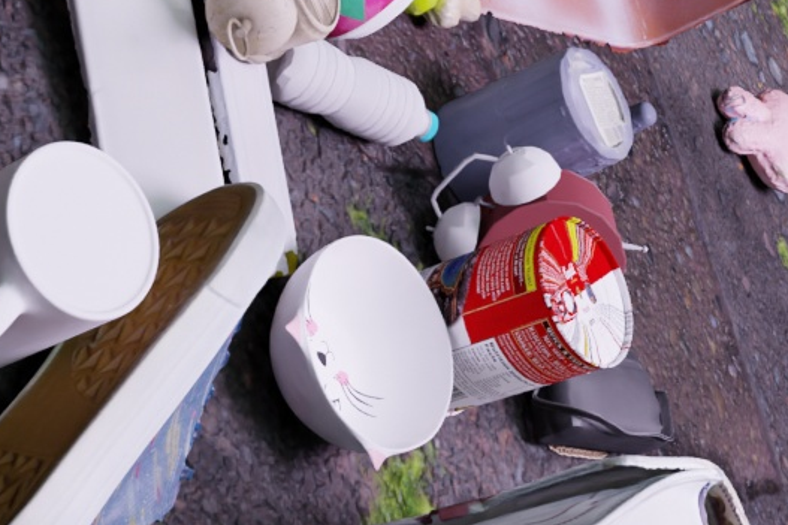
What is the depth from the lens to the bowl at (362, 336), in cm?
72.4
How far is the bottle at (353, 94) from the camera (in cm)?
81.9
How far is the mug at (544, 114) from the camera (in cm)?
91.4
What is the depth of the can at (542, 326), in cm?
78.4
